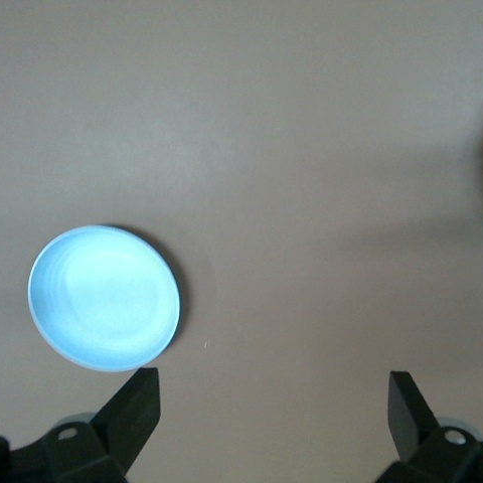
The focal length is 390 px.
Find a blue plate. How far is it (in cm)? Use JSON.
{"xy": [102, 291], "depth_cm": 52.3}
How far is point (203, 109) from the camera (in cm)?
47.8
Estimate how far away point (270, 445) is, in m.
0.578
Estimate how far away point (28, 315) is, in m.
0.536
